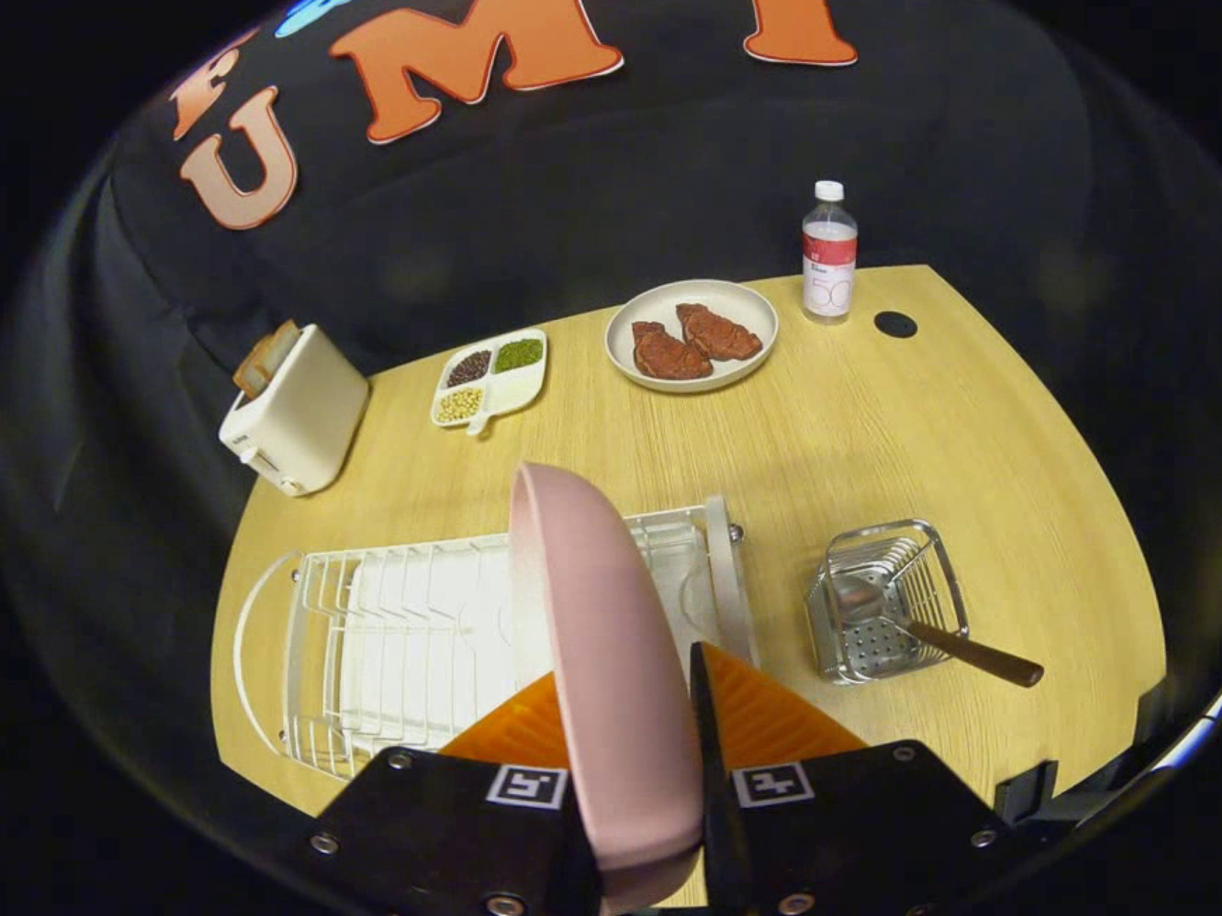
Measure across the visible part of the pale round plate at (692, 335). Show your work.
Actual size ≈ 19.5 cm
Edge pixels: (605, 343), (778, 329)
Size in pixels = √((778 - 605)² + (343 - 329)²) = 174 px
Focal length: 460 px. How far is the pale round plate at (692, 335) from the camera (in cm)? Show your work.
Depth = focal length × actual size / size in pixels = 460 × 19.5 / 174 = 51.6 cm
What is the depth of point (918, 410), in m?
0.383
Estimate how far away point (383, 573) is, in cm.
37.7
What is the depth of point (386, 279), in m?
0.581
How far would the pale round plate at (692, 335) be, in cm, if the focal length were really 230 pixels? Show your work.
Depth = focal length × actual size / size in pixels = 230 × 19.5 / 174 = 25.8 cm
